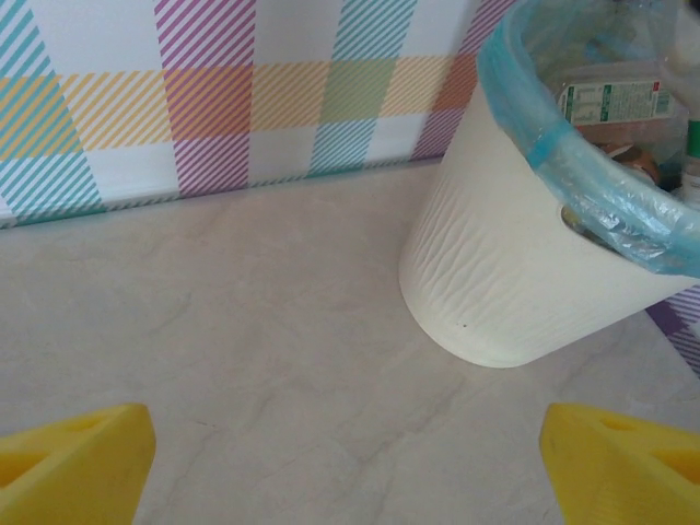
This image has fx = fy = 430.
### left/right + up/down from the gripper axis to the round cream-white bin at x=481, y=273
Right: 12.2 cm, down: 10.2 cm

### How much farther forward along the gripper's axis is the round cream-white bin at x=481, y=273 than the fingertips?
26.9 cm

